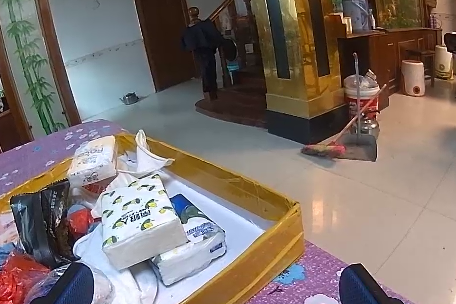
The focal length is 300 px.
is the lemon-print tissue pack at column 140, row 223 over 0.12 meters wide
No
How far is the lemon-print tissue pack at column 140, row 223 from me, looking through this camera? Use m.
0.191
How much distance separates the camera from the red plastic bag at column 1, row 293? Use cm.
15.9
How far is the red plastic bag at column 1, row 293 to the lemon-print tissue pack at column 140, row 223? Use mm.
116
